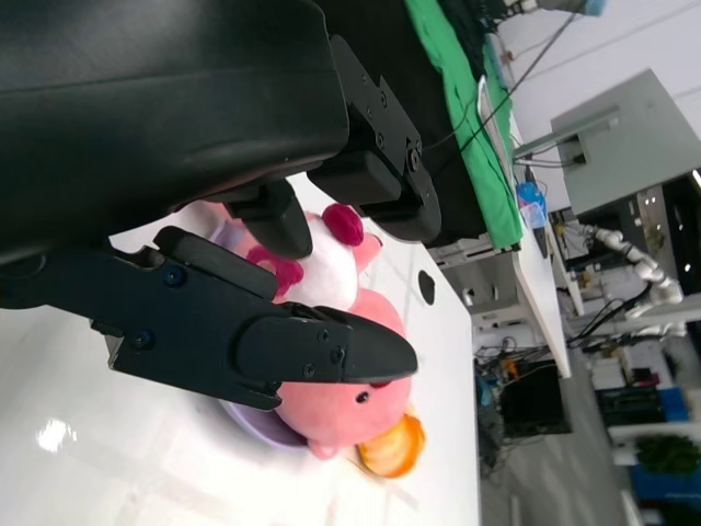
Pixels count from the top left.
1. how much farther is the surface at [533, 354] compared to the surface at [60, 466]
2548 mm
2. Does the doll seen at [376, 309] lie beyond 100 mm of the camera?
yes
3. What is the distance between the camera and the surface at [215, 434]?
298 mm
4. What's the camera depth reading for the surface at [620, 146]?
1415 mm
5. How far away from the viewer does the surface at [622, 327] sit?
2488 mm
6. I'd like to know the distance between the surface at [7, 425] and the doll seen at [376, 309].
223 mm
